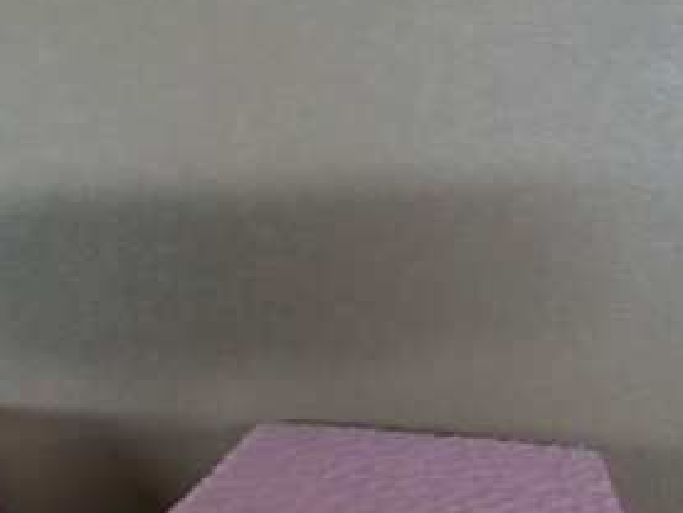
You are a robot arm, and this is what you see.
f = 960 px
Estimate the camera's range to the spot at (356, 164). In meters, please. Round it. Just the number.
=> 0.16
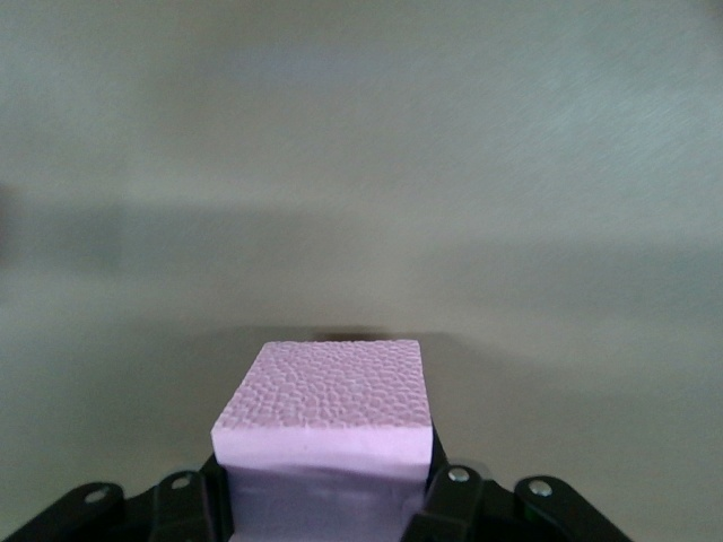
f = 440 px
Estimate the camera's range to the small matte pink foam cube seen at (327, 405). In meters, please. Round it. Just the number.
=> 0.13
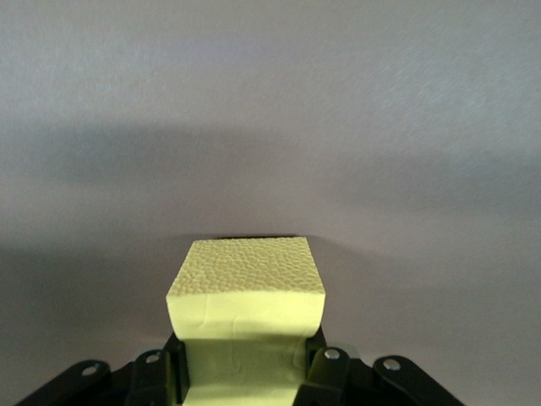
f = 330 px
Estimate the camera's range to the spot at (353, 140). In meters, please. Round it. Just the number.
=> 0.17
